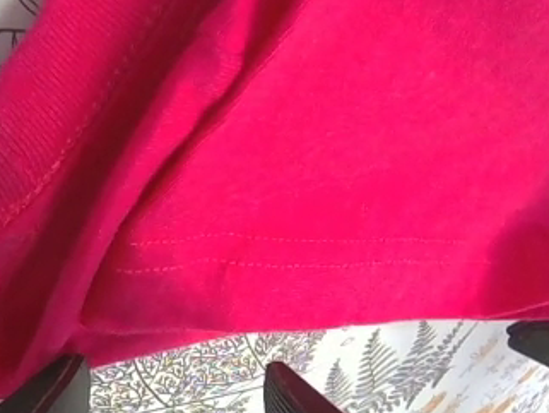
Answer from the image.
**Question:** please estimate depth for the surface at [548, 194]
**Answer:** 24.2 cm

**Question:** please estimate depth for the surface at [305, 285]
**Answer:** 16.9 cm

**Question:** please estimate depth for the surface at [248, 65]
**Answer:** 11.3 cm

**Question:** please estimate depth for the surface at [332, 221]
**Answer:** 17.1 cm

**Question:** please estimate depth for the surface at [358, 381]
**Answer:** 28.9 cm

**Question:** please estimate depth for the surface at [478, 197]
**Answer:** 21.4 cm

